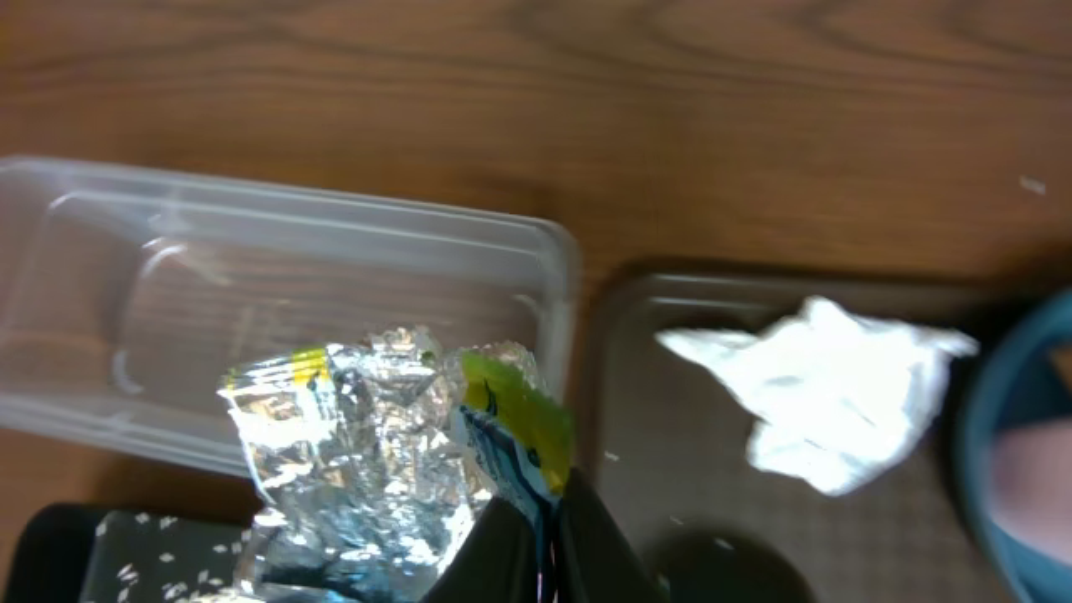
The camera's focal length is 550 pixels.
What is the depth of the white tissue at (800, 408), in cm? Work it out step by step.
Physical size ≈ 9.8 cm
Edge pixels: (784, 473), (827, 301)
Size in pixels = √((827 - 784)² + (473 - 301)²) = 177 px
Depth = focal length × physical size / size in pixels = 550 × 9.8 / 177 = 30.5 cm
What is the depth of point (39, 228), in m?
0.310
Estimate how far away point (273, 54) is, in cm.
40.4
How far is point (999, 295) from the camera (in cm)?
29.7
